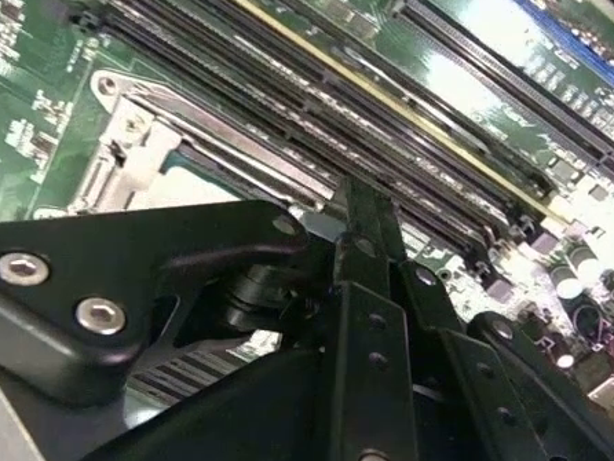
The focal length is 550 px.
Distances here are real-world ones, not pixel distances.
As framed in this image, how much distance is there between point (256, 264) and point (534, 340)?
0.13 m

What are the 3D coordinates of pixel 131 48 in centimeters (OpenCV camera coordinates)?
(-5.1, -5.3, 16.0)

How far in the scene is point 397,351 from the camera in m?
0.09

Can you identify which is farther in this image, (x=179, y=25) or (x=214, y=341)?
(x=179, y=25)

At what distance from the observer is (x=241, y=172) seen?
0.574 feet

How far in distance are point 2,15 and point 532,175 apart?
0.538ft

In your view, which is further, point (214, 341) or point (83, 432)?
point (214, 341)

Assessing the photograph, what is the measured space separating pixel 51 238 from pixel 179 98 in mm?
99

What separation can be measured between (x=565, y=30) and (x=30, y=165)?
169mm

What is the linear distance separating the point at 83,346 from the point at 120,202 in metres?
0.12

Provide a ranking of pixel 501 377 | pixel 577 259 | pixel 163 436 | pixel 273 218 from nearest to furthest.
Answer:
pixel 163 436 < pixel 501 377 < pixel 273 218 < pixel 577 259

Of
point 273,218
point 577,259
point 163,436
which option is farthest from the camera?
point 577,259

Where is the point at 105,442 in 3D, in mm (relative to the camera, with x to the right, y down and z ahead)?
(-25, 26, 67)

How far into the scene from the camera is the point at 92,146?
0.18 meters

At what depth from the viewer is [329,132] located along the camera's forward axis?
16.7 cm

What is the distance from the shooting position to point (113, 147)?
0.17 m

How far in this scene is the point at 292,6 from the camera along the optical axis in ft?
0.50

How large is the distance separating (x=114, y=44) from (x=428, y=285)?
116mm

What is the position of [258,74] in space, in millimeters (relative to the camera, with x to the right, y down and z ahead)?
(-14, -46, 161)

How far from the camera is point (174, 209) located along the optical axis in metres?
0.10

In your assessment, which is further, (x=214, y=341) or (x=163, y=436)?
(x=214, y=341)

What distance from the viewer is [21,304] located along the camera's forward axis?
0.07m

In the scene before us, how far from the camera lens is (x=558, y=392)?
0.10m
